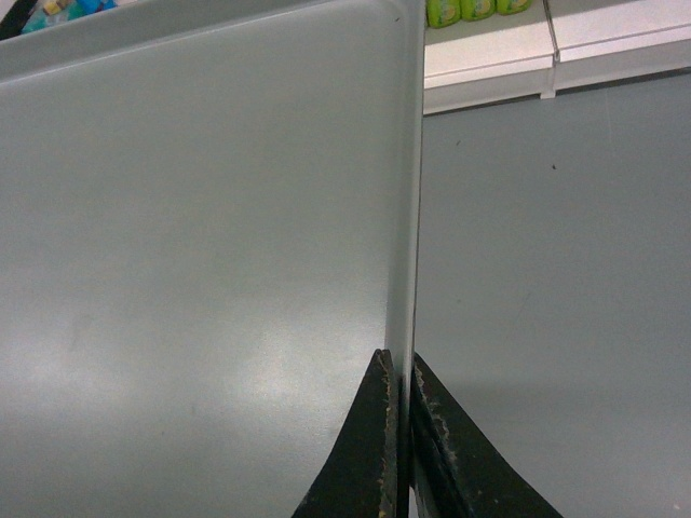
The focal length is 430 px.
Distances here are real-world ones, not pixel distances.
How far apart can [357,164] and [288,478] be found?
0.294 ft

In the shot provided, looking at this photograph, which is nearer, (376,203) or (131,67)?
(376,203)

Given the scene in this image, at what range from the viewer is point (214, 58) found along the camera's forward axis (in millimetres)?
183

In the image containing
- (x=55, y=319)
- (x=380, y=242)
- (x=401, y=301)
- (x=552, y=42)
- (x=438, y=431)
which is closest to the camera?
(x=438, y=431)

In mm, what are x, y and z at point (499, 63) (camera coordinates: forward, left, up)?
(1107, -377, 527)

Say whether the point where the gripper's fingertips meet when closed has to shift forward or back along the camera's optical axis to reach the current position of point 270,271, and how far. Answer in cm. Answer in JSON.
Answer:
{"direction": "forward", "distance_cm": 2.6}

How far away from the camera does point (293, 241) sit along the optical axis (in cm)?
12.9

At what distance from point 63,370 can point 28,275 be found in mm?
49

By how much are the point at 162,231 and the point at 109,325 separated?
0.035 metres

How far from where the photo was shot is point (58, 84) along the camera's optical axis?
0.213 metres

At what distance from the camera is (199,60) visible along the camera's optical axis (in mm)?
185

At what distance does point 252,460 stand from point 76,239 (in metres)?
0.110

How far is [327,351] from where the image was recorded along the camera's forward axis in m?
0.110

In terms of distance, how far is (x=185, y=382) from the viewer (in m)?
0.119

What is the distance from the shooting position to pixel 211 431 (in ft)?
0.363

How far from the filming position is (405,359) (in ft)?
0.295

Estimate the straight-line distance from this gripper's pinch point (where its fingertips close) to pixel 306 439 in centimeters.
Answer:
2.7

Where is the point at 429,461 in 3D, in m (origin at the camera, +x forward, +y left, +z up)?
(0.077, -0.014, -0.035)

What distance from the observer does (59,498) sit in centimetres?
11.5

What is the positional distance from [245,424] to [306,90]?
0.116 metres

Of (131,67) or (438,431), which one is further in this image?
(131,67)

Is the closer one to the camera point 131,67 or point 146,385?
point 146,385

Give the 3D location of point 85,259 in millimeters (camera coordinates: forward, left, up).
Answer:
(151, 94, 3)

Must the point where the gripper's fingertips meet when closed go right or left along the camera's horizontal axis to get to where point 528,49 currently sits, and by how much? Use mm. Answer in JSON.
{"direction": "right", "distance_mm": 438}

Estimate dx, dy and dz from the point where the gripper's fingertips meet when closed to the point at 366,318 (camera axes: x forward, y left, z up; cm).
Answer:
(0.9, 0.5, 1.0)

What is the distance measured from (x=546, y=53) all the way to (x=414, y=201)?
1.193 meters

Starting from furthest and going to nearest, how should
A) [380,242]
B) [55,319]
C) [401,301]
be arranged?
[55,319] → [380,242] → [401,301]
